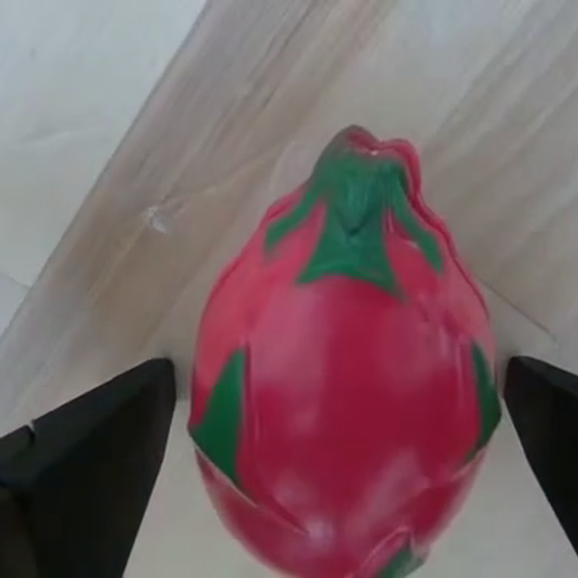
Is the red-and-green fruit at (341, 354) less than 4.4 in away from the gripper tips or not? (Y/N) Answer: Y
